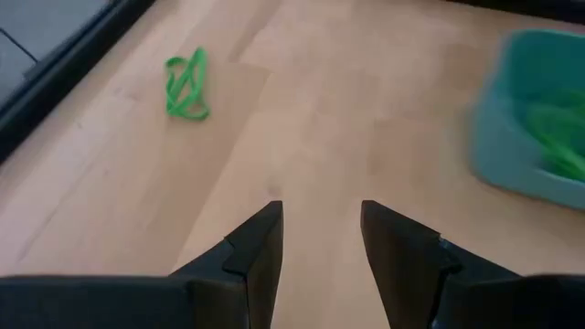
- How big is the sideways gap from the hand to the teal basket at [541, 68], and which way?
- With respect to the gripper tips, the lateral displacement of the teal basket at [541, 68] is 6.7 in to the right.
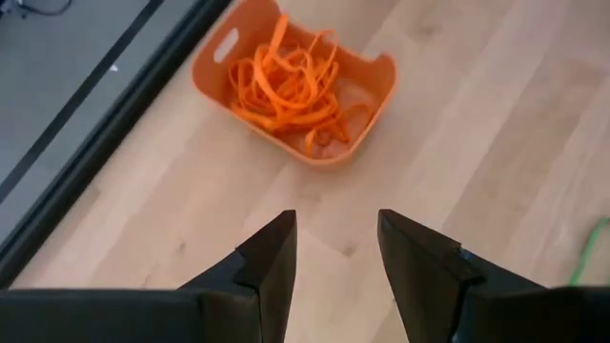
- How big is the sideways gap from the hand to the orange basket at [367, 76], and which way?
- With respect to the gripper tips, the lateral displacement of the orange basket at [367, 76] is 1.6 in to the right.
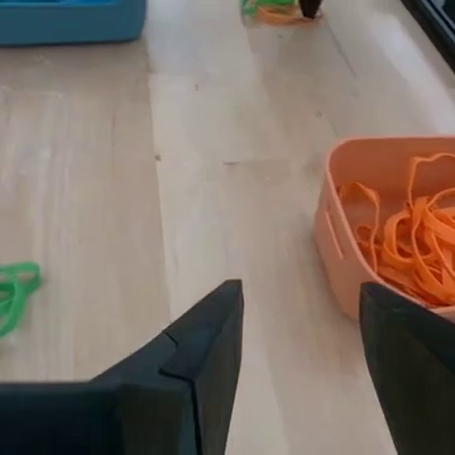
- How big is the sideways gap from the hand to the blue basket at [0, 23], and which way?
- With respect to the gripper tips, the lateral displacement of the blue basket at [0, 23] is 8.0 in to the left.
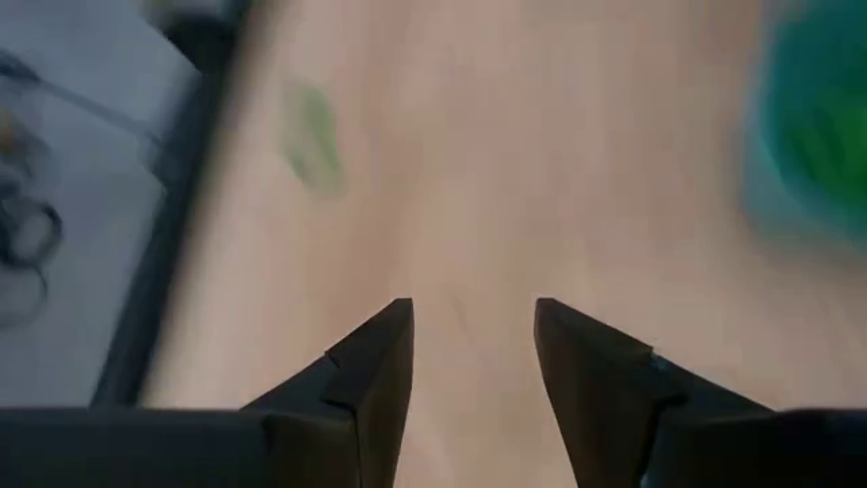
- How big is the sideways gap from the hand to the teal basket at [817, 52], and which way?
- With respect to the gripper tips, the lateral displacement of the teal basket at [817, 52] is 6.3 in to the right.
